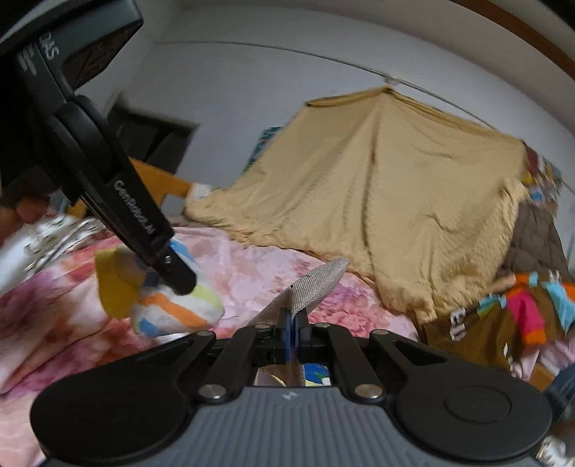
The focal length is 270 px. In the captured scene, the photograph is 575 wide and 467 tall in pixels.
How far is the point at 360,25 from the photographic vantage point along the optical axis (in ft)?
4.270

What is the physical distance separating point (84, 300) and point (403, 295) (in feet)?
2.434

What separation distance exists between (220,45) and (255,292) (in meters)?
1.961

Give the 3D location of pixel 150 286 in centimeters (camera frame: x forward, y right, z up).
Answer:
(17.0, -10.0, -2.6)

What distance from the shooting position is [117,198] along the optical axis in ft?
0.344

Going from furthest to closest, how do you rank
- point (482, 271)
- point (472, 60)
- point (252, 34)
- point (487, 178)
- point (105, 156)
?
point (252, 34) → point (472, 60) → point (487, 178) → point (482, 271) → point (105, 156)

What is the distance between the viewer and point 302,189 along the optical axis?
1069 millimetres

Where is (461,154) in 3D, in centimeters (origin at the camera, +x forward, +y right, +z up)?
(108.6, 86.1, 48.4)

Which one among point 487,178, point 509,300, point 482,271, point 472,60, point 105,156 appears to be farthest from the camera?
point 472,60

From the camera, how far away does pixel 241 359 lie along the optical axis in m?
0.072

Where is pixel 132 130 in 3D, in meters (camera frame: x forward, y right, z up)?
(1.690, -1.255, 0.949)

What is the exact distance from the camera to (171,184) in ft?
2.365

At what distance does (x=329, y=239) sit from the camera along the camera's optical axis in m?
0.895

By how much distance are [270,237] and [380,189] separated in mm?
517

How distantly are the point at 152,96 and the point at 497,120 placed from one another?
8.054ft

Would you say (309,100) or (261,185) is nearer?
(261,185)

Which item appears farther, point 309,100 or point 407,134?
point 309,100

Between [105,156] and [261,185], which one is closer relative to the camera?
[105,156]

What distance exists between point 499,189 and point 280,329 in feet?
3.746

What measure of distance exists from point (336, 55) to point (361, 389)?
1.794m

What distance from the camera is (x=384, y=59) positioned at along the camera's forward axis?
125.4 cm

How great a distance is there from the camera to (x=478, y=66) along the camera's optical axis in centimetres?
110.7

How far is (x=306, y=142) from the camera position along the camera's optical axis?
124.1 centimetres
